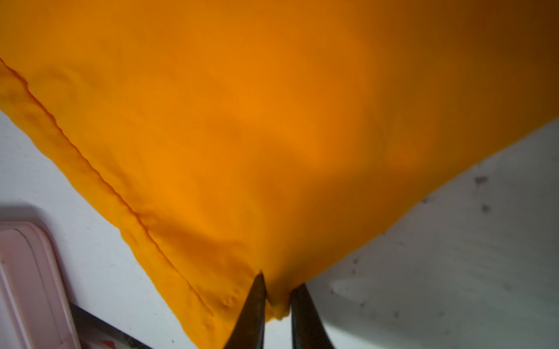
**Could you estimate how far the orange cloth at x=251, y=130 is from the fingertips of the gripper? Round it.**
about 7 cm

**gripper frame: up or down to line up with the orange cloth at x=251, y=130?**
up

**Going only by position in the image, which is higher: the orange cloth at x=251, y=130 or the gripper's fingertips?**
the orange cloth at x=251, y=130

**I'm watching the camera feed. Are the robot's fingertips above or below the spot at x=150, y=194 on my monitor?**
below

